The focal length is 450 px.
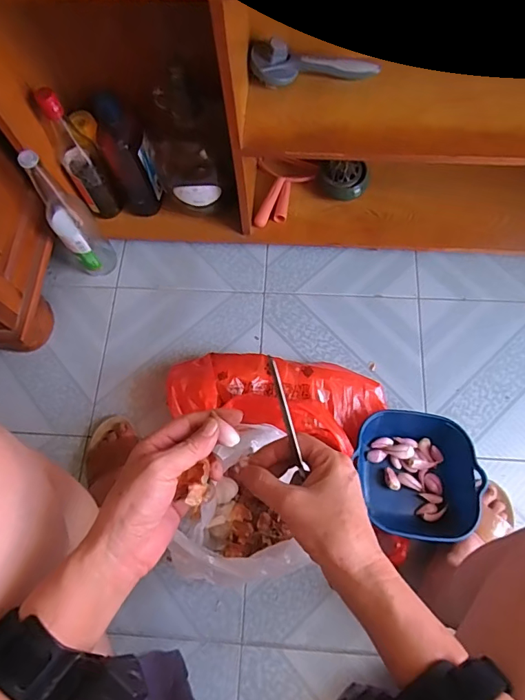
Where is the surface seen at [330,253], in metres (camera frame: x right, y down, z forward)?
(0.138, -0.196, 0.916)

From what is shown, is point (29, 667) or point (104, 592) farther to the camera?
point (104, 592)

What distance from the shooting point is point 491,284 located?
0.87 meters

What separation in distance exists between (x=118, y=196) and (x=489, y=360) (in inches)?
30.90

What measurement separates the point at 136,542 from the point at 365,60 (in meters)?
0.73

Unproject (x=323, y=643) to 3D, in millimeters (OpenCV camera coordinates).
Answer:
(92, 441, 677)

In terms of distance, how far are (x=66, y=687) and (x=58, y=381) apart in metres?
0.64

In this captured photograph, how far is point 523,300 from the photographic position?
86.4cm

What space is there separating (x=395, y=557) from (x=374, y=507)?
76 mm

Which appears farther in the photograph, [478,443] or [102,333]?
[102,333]

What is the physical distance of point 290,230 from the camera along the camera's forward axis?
2.898ft

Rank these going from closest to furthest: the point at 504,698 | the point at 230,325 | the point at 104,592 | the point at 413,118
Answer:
the point at 504,698
the point at 104,592
the point at 413,118
the point at 230,325

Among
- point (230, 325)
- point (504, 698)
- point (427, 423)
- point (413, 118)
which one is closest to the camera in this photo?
point (504, 698)

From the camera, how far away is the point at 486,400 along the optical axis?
80.1cm

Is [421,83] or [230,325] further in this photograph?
[230,325]

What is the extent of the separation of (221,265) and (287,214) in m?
0.17

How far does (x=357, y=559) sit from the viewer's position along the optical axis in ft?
0.97

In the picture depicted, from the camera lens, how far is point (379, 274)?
0.90 m

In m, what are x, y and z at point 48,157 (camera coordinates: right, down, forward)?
(-0.355, -0.319, 0.748)

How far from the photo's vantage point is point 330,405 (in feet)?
2.43

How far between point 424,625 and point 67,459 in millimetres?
680

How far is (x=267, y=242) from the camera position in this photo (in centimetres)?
89.7

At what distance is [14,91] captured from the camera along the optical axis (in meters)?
0.66
